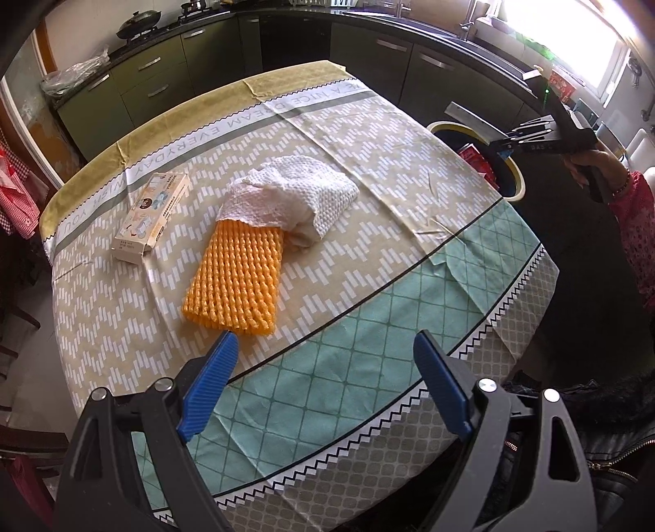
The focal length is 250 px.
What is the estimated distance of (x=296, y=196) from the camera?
20.7 cm

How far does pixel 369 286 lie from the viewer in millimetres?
215

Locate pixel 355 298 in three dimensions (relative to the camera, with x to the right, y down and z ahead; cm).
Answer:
(2.5, 2.5, 21.0)

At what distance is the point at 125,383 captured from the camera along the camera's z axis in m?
0.161

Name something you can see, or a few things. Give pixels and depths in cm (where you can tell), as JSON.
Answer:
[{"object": "small carton", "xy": [150, 217], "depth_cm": 22.1}, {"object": "pouch", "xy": [467, 119], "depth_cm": 30.5}, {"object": "crumpled white paper towel", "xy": [295, 197], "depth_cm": 20.7}, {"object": "orange foam net", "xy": [238, 278]}, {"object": "red sleeve", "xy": [639, 229]}, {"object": "patterned cloth", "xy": [369, 254], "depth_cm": 22.9}]

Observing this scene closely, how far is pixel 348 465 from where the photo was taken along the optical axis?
0.490 feet

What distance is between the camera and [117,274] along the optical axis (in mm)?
205

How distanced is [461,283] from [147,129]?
1.611ft

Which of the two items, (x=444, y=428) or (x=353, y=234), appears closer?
(x=444, y=428)

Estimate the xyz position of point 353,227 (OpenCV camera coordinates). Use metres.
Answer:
(0.027, -0.039, 0.240)

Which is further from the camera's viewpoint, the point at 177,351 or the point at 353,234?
the point at 353,234

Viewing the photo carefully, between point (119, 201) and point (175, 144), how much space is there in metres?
0.120

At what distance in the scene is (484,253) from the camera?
0.236 meters

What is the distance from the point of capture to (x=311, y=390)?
17.6 cm

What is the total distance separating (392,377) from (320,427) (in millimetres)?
69

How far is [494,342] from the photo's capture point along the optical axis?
19.4cm

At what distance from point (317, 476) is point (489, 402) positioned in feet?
0.508

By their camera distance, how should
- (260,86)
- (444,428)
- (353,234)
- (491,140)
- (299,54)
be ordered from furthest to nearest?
(299,54) > (260,86) > (491,140) > (353,234) > (444,428)
